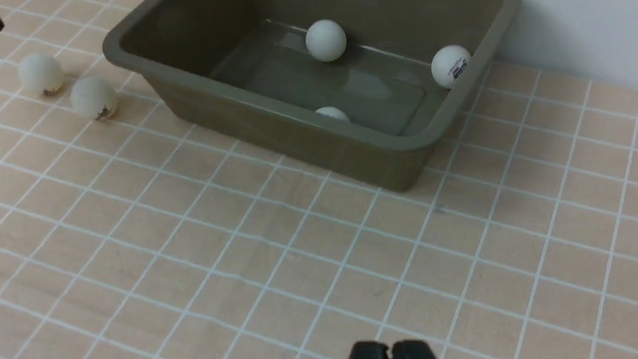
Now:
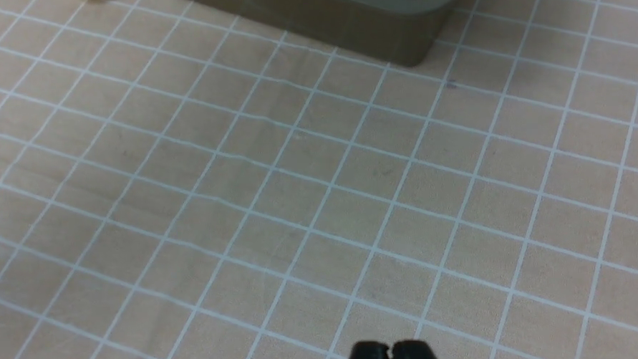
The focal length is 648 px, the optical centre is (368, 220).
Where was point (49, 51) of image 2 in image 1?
[54, 168]
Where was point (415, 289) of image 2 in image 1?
out of view
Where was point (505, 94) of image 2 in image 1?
[491, 221]
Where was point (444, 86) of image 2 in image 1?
[432, 211]
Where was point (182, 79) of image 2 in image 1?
[182, 198]
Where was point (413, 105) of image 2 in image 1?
[403, 229]
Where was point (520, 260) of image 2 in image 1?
out of view
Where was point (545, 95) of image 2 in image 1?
[529, 222]
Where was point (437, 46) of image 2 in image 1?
[426, 172]
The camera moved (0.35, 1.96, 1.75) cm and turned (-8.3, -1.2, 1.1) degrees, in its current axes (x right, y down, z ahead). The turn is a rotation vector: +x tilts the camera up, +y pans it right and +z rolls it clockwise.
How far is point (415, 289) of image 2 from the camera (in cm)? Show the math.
In image 1: out of view, so can't triangulate
Estimated depth ~ 42.9 cm
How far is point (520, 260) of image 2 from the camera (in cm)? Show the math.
In image 1: out of view, so can't triangulate
Estimated depth ~ 43.4 cm
